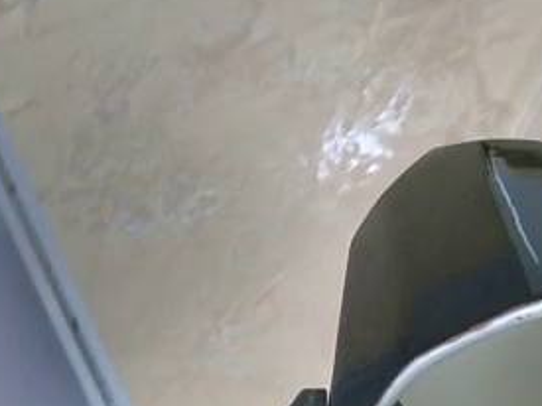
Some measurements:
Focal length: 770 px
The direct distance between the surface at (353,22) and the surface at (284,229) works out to 5 inches.
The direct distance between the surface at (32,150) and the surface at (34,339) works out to 5 inches.
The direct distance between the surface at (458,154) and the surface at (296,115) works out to 13 inches.
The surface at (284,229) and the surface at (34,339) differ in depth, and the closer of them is the surface at (284,229).
